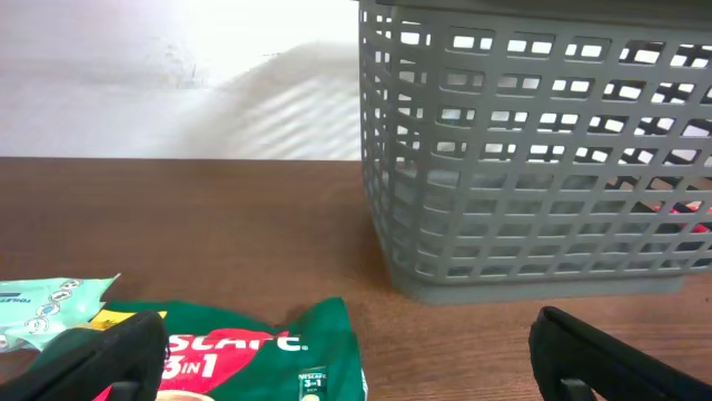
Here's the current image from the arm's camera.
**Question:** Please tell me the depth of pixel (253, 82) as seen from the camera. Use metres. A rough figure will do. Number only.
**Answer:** 0.55

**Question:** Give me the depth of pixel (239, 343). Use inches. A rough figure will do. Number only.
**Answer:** 9

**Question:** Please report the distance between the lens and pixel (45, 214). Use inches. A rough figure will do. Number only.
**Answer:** 17

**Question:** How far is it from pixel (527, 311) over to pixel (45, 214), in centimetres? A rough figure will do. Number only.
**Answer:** 55

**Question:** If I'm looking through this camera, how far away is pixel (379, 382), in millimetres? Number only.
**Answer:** 273

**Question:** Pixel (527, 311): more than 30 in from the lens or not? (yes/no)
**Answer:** No

